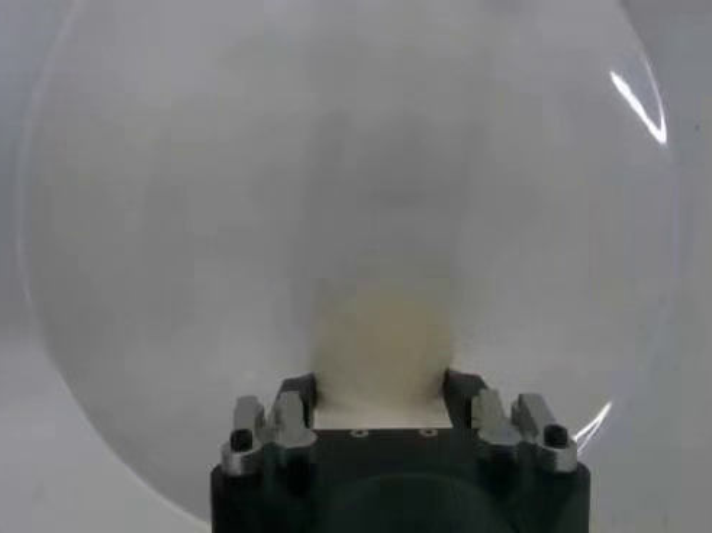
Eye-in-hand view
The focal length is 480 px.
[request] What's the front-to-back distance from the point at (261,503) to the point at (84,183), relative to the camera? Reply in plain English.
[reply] 2.5 in farther.
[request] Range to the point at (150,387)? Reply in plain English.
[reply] I'd estimate 8.3 in.
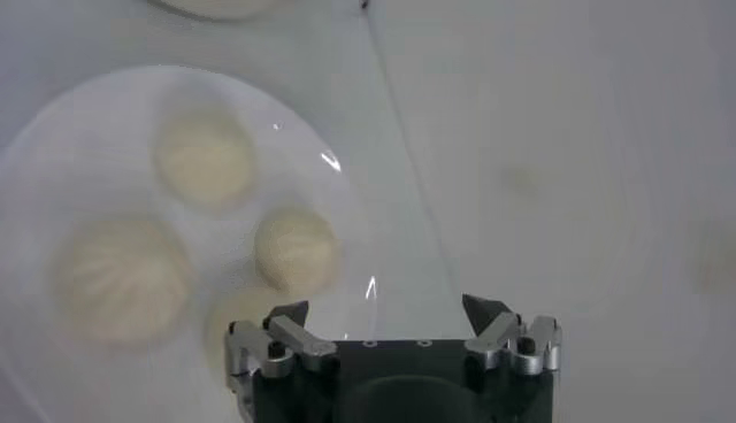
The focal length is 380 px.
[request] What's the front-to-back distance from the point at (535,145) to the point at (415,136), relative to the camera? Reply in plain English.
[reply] 4.0 in farther.
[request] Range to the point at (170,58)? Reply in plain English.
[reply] I'd estimate 13.4 in.
